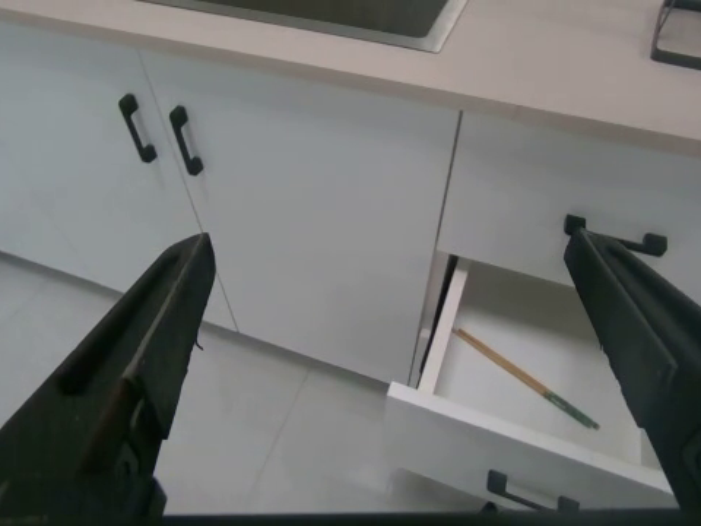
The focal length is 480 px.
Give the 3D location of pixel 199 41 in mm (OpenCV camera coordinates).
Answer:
(-151, -221, 481)

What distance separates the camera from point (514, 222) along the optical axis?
527 millimetres

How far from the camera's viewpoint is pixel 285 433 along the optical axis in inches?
38.53

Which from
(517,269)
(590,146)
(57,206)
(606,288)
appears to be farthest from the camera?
(57,206)

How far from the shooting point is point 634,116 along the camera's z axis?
1.336ft

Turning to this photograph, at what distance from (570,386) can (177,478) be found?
2.430ft

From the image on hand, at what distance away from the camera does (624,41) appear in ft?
1.688

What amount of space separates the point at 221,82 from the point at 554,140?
0.349 m

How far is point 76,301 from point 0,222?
0.251 metres

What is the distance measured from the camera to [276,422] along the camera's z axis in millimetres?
991

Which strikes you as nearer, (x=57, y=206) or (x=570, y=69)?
(x=570, y=69)

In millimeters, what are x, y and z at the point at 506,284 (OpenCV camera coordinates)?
(260, 35, 798)

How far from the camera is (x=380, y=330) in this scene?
0.783 metres

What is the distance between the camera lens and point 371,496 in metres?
0.908

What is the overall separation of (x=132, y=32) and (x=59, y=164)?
0.363 m

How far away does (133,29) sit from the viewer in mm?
497

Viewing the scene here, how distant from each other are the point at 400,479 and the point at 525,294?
44.1cm

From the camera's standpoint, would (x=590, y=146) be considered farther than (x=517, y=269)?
No

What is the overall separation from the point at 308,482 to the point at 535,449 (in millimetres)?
573

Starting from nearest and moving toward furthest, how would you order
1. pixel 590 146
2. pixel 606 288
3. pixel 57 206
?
1. pixel 606 288
2. pixel 590 146
3. pixel 57 206

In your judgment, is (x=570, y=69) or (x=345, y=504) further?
(x=345, y=504)

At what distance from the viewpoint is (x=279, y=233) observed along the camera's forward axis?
0.687 meters

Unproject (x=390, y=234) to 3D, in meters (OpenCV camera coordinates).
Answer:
(0.051, -0.036, 0.611)
